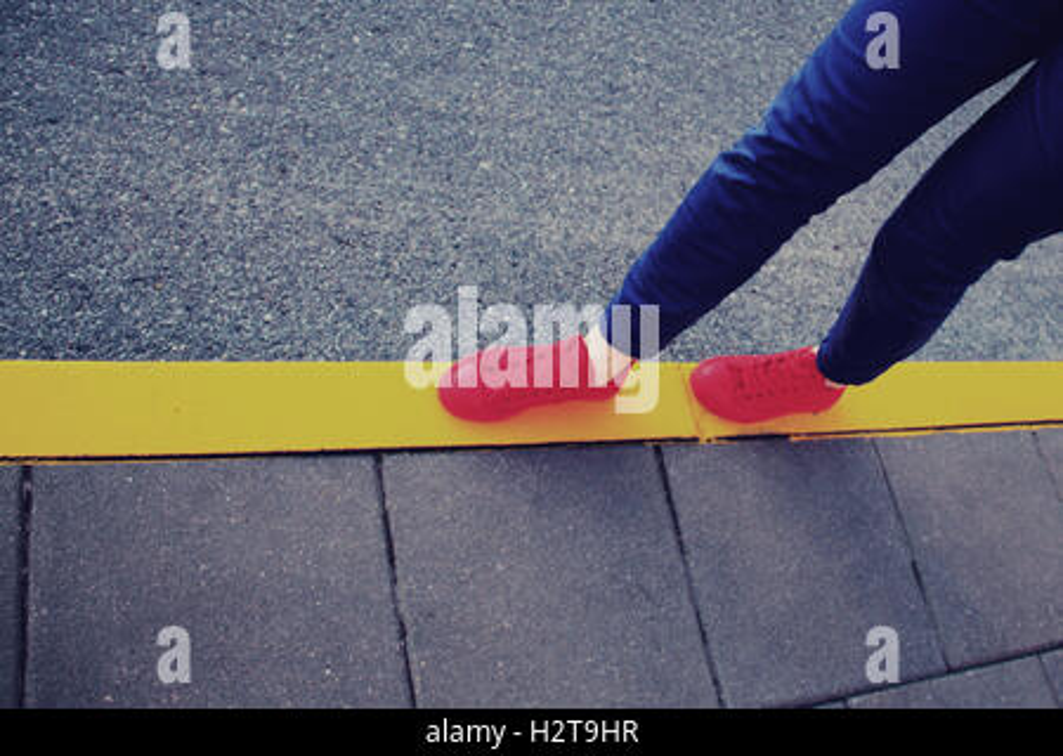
(1) What's the depth to the red sneaker at (x=518, y=381), in m?
Solution: 1.55 m.
(2) Quick one: depth of point (x=539, y=388), in m?
Solution: 1.56 m.
(3) At what distance from the camera does the paving stone at (x=213, y=584) appear, in m?
Solution: 1.41 m.
